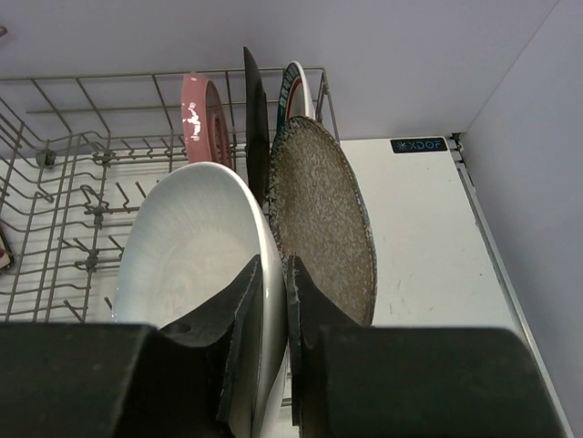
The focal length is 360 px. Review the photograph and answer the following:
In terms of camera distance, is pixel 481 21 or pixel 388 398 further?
pixel 481 21

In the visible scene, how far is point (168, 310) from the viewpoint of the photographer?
252mm

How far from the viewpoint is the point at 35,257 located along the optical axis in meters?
0.547

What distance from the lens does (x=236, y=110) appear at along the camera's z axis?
1.998 feet

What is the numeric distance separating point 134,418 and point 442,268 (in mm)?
612

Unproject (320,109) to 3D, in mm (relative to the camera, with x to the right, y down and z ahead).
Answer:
(46, -188, 582)

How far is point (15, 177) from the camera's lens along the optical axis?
24.30 inches

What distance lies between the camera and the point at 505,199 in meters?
0.617

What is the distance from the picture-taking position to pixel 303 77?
43.8cm

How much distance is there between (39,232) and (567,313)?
0.813m

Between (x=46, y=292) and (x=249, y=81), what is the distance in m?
0.423

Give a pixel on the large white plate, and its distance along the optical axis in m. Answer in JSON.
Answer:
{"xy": [191, 246], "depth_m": 0.237}

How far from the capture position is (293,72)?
507 mm

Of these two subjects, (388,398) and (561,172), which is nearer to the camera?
(388,398)

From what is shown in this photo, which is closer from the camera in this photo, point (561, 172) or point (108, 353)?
point (108, 353)

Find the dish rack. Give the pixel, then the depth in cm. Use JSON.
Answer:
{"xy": [55, 182], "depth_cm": 60.7}

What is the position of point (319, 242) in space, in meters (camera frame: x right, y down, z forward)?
(0.031, 0.020, 0.407)

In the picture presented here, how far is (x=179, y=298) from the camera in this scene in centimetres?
24.5

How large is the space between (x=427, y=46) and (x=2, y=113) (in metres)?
0.663

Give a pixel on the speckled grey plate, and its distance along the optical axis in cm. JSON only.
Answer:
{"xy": [319, 219], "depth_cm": 39.8}
